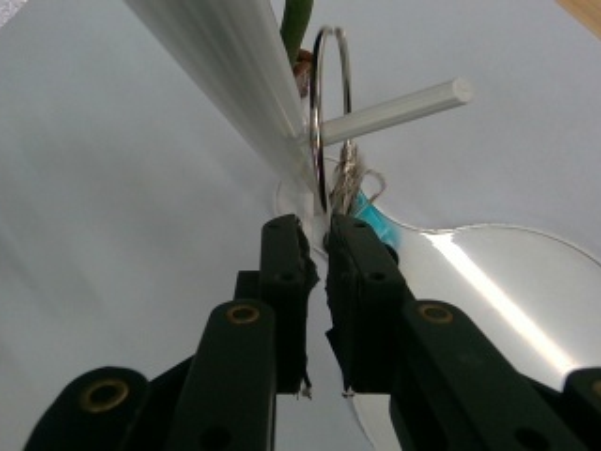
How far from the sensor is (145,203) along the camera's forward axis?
295 mm

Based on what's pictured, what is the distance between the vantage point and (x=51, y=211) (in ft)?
1.003

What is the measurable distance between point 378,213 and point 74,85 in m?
0.254

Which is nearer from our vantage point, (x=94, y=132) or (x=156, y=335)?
(x=156, y=335)

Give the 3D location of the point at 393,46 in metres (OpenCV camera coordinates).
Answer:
(0.062, -0.120, 0.276)

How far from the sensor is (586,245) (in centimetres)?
24.9

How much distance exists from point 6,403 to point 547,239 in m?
0.396

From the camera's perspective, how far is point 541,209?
0.254m

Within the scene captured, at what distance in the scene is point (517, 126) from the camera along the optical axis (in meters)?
0.261

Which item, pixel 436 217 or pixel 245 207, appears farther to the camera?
pixel 245 207

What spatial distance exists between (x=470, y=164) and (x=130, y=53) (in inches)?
10.20

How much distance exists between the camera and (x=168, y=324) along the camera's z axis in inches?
11.21

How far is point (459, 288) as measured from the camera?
251 mm

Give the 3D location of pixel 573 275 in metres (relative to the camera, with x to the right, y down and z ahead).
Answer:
(0.158, 0.029, 0.244)

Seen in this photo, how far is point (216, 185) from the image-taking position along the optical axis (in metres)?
0.287

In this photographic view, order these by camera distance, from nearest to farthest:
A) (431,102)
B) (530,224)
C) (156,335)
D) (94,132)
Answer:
1. (431,102)
2. (530,224)
3. (156,335)
4. (94,132)

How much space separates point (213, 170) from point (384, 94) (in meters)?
0.128
